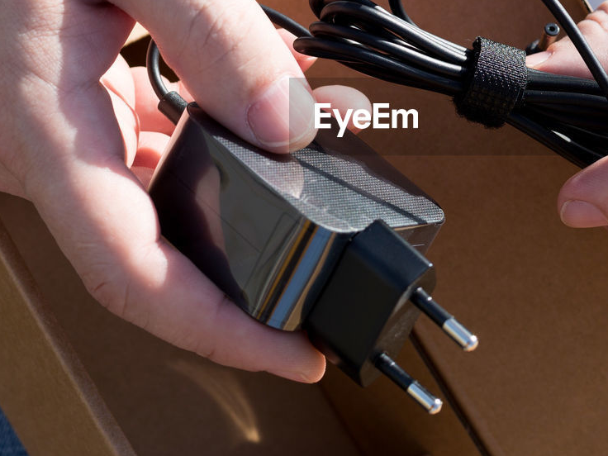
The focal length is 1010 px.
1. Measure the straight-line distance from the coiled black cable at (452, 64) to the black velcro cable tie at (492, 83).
Roughly 1.2 centimetres.
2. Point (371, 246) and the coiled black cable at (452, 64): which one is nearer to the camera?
Point (371, 246).
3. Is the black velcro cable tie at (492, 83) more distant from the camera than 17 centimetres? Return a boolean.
True
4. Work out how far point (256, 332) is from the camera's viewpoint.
Roughly 21.7 centimetres.
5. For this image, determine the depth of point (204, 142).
Roughly 21.4 centimetres.
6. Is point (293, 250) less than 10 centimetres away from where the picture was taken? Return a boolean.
False
